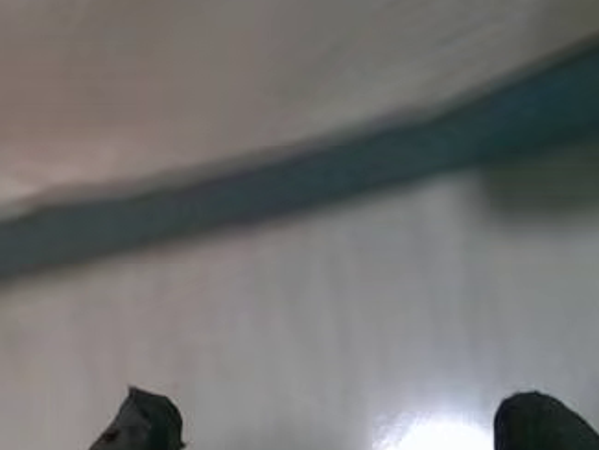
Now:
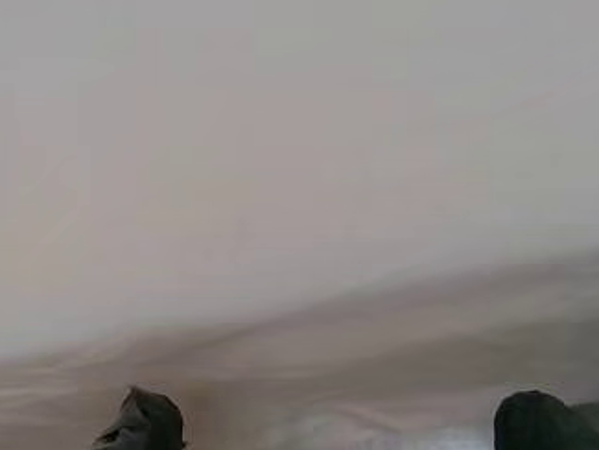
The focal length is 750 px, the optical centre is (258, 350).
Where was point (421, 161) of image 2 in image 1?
out of view
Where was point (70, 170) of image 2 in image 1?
out of view
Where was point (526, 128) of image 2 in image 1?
out of view
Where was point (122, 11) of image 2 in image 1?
out of view
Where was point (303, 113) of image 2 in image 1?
out of view
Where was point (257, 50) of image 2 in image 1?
out of view
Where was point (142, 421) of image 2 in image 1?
on the gripper
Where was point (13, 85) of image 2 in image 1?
out of view
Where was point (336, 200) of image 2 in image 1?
out of view
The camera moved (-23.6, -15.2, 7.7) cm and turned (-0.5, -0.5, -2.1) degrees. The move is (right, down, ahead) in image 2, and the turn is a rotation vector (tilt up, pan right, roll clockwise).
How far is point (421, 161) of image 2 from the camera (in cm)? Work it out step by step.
Match in image 1: out of view, so can't triangulate
Estimated depth ≈ 22.5 cm
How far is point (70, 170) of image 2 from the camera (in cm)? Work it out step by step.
Match in image 1: out of view, so can't triangulate
Estimated depth ≈ 24.3 cm
